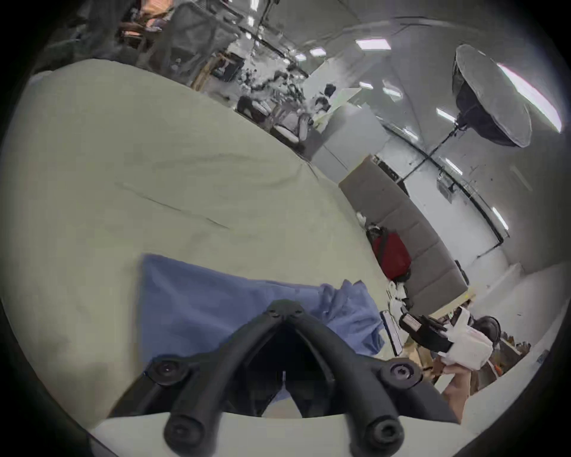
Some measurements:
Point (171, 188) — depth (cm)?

about 21.1 cm

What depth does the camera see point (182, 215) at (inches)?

about 8.0 in

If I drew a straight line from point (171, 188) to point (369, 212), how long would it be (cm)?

about 110.5 cm

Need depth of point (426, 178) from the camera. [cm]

about 513.2 cm

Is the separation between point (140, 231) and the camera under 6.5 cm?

no

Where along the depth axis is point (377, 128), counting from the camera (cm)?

about 268.0 cm

